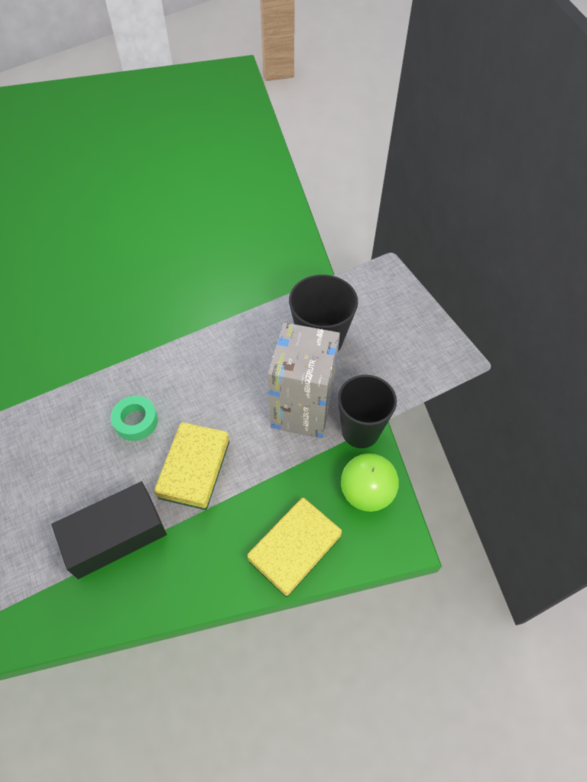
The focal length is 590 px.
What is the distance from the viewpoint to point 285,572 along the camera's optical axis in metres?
0.648

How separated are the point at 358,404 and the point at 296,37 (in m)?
2.472

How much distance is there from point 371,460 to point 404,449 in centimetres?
91.7

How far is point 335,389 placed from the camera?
0.801 meters

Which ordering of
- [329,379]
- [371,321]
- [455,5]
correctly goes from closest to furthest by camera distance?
[329,379], [371,321], [455,5]

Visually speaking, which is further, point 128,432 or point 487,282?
point 487,282

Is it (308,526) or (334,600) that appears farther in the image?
(334,600)

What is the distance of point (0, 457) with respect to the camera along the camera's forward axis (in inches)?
29.39

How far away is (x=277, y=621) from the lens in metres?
1.343

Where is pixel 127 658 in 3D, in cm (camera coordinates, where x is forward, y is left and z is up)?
(130.1, 36.4, -58.7)

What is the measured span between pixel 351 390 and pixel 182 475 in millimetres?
228

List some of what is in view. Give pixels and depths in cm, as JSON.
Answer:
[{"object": "box", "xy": [302, 379], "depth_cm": 65.6}, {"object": "sponge", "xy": [192, 466], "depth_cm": 71.3}]

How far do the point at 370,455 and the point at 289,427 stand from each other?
0.118 m

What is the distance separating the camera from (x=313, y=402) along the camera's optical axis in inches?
27.16

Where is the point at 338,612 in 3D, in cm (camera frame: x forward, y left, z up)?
(135.3, -10.2, -50.6)

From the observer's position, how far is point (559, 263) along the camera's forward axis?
3.006ft

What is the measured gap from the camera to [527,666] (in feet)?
4.249

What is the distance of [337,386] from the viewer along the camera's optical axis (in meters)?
0.804
